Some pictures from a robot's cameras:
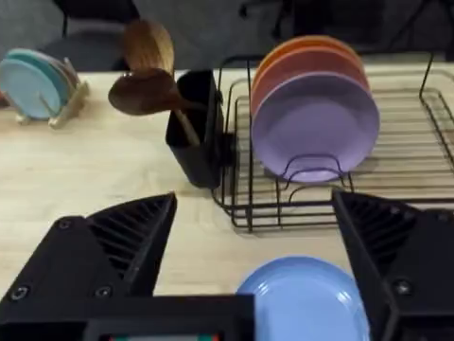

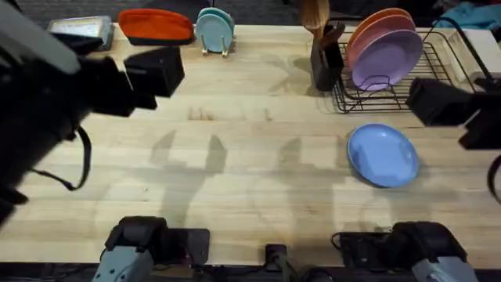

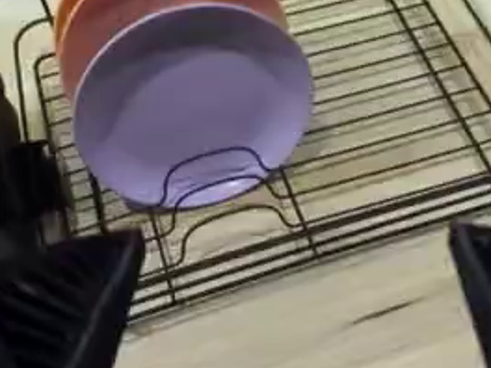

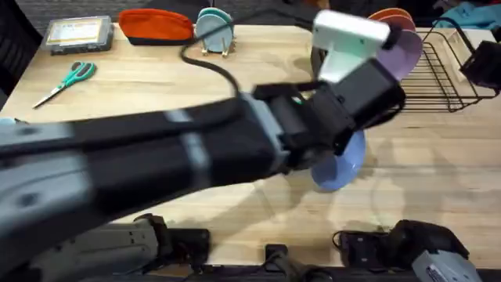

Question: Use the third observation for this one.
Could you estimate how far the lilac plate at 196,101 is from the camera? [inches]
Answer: Approximately 19.9 inches.

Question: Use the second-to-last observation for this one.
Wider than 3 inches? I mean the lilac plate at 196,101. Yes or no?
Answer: yes

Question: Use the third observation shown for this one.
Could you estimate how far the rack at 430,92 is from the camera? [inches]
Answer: It's 24.1 inches away.

